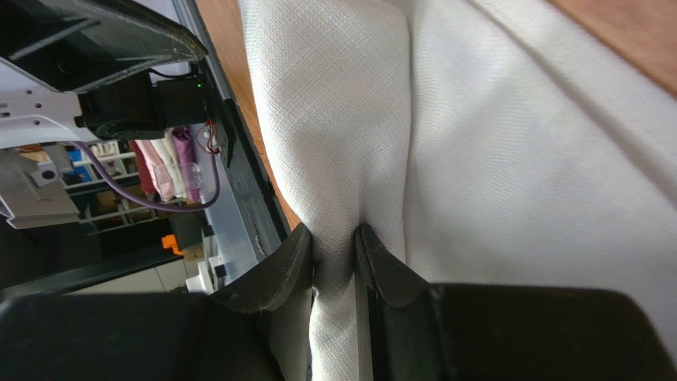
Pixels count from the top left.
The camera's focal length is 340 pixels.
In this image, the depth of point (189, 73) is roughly four hundred sixty-seven millimetres.
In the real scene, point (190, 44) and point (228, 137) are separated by three hundred two millimetres, point to point.
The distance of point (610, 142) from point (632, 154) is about five millimetres.
